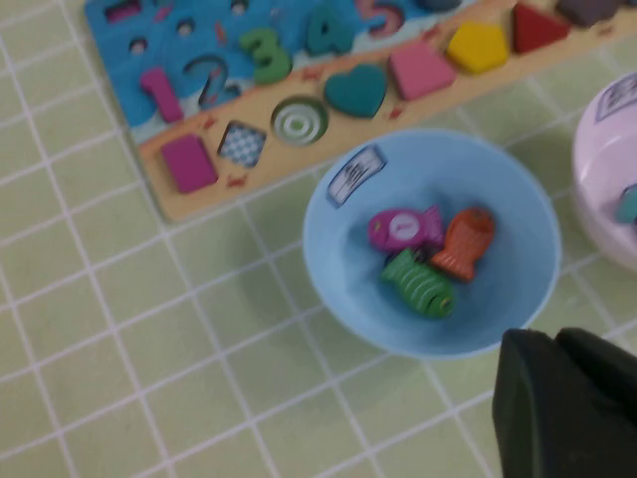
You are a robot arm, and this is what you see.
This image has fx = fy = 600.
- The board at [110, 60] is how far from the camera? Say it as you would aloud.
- Three hundred ninety-one millimetres.
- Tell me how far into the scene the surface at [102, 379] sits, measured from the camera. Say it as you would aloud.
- Three hundred twenty-five millimetres.
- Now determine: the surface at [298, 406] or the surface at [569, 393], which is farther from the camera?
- The surface at [298, 406].
